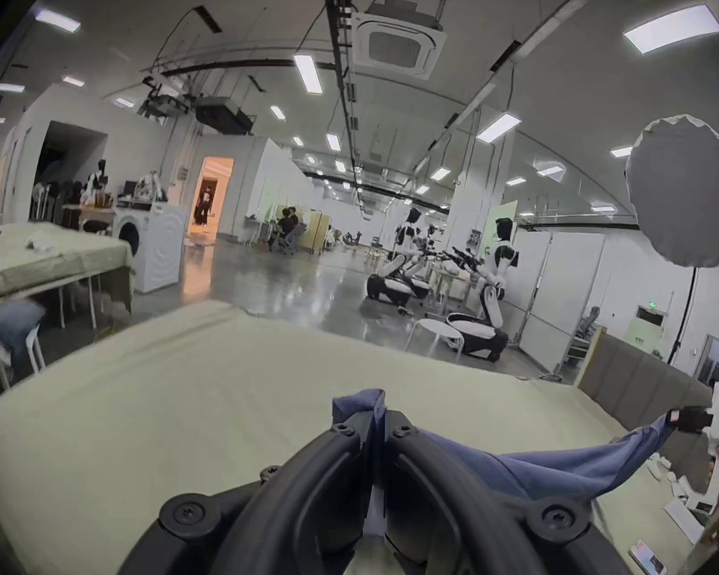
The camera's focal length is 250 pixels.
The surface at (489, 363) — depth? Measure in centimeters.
240.5 cm
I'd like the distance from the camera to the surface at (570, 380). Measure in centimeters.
241.8 cm
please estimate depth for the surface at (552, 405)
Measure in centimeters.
77.0 cm
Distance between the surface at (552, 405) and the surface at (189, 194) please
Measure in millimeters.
8750 mm
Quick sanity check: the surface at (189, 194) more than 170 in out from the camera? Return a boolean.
true
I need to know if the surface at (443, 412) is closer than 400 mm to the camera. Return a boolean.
false
